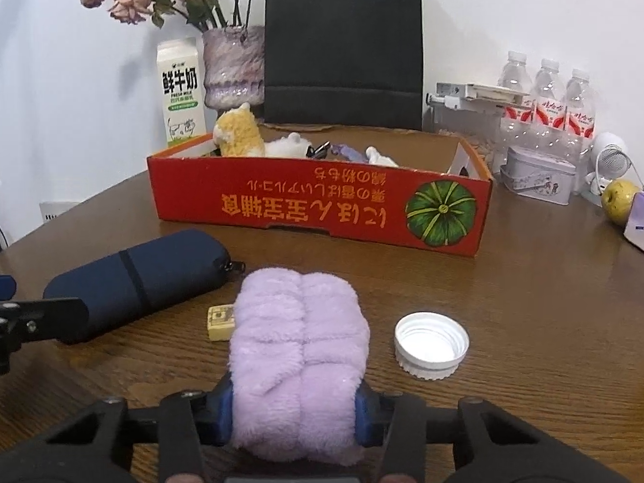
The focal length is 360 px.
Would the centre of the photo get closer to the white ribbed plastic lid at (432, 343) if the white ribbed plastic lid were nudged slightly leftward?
Yes
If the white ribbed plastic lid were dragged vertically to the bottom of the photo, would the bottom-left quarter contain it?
No
